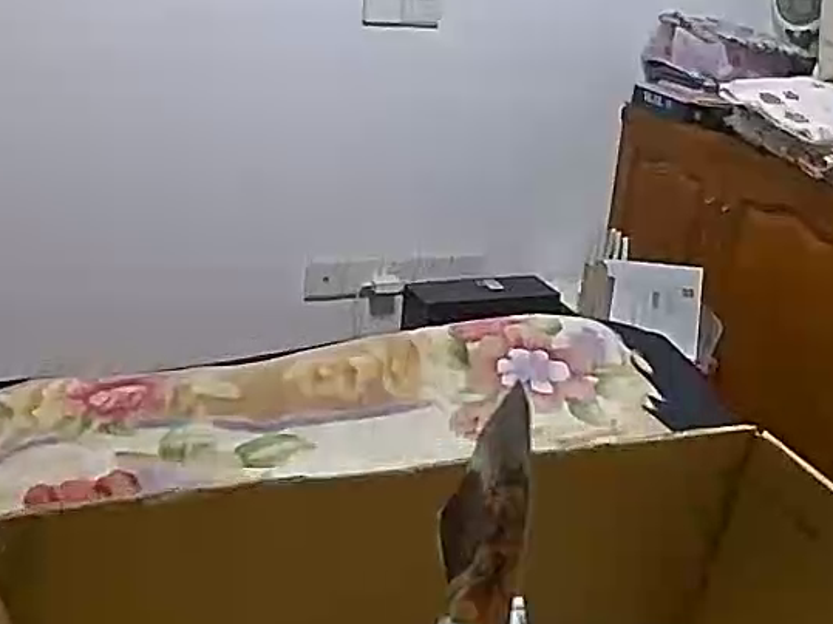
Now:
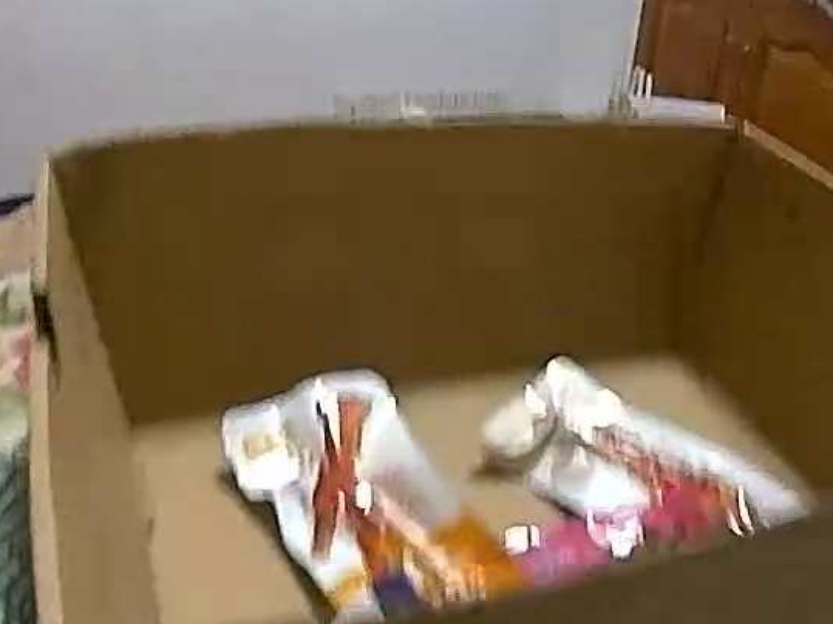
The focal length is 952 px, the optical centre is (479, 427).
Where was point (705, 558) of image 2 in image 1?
out of view
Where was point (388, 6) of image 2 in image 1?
[360, 171]
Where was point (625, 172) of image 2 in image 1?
[630, 497]
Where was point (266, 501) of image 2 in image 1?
out of view
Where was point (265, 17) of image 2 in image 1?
[234, 182]
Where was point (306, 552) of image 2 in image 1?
out of view
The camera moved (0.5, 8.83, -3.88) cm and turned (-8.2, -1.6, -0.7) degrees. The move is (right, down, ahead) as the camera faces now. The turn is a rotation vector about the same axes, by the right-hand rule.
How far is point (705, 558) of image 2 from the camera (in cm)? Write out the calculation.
In image 1: out of view, so can't triangulate
Estimated depth ~ 18.5 cm
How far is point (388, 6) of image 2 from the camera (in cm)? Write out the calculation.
In image 1: (360, 171)
Lens distortion: too large to triangulate
Estimated depth ~ 190.3 cm
